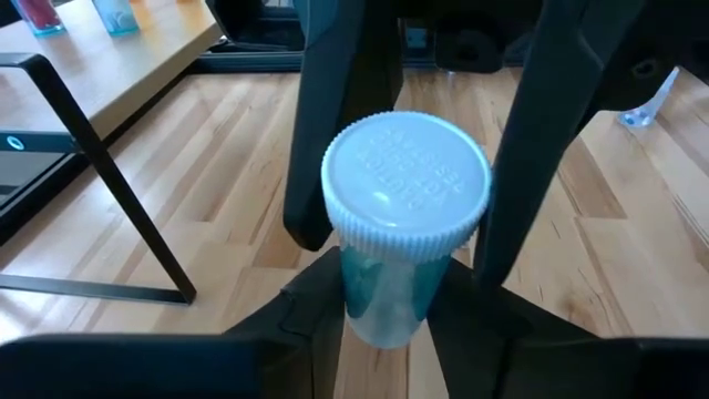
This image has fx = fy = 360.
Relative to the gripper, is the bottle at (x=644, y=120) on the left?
No.
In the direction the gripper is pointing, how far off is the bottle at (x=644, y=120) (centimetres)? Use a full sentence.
Projected onto the approach axis, the distance from the fingertips to the bottle at (x=644, y=120) comes to 29.7 cm.
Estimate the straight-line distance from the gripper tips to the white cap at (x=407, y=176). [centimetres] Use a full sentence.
Distance from the claw tips to the white cap at (x=407, y=176) is estimated at 5.5 cm.
